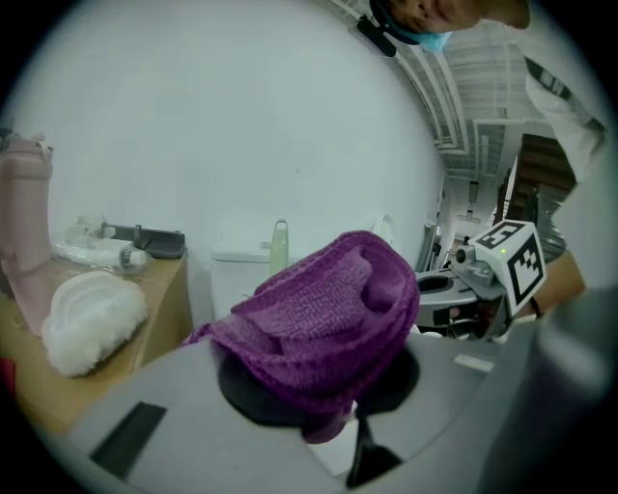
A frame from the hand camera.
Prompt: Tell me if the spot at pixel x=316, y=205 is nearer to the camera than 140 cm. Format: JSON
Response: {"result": true}

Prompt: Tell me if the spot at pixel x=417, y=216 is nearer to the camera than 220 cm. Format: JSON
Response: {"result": true}

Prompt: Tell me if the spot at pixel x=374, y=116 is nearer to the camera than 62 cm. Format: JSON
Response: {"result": false}

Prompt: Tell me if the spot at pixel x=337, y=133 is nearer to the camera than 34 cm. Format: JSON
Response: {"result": false}

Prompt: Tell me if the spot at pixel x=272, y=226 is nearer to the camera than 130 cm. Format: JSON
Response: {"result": true}

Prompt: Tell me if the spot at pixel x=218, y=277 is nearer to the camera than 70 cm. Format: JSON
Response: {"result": true}

